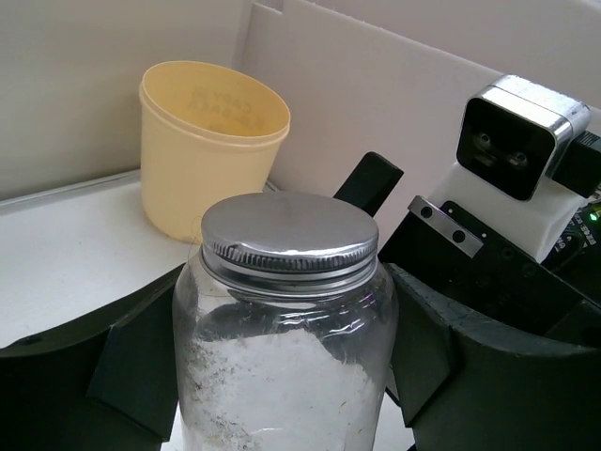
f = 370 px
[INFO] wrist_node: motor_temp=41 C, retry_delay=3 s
Which is nearer to the camera, would you say: the point at <509, 107> or the point at <374, 311>?
The point at <374, 311>, by the look of it.
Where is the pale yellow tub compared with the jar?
The pale yellow tub is behind the jar and to its left.
Can you estimate how far the point at <454, 406> is from the point at <252, 384>? (Unit: centimetres)
I get 5.0 centimeters.
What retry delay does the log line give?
3 s
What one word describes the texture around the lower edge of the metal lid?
Ridged
Depth-wise, the point at <454, 406> or the point at <252, 384>: which comes first?
It looks like the point at <454, 406> is nearer.
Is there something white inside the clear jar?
Yes, there is something white inside the jar.
